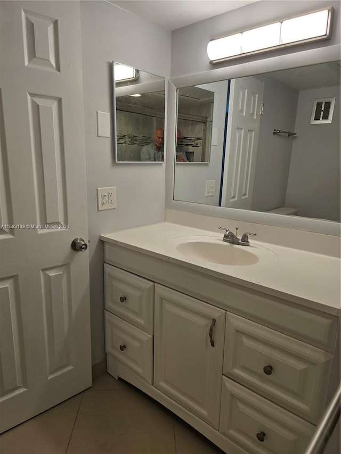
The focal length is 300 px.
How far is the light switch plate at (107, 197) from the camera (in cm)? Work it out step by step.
Endpoints: (106, 187), (106, 210)
Physical size ≈ 12.6 cm
Size in the image = 210 - 187 = 23 px
Depth = focal length × physical size / size in the image = 300 × 12.6 / 23 = 164.3 cm
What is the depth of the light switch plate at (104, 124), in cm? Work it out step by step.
Endpoints: (103, 111), (104, 137)
Physical size ≈ 13.3 cm
Size in the image = √((104 - 103)² + (137 - 111)²) = 26 px
Depth = focal length × physical size / size in the image = 300 × 13.3 / 26 = 153.5 cm
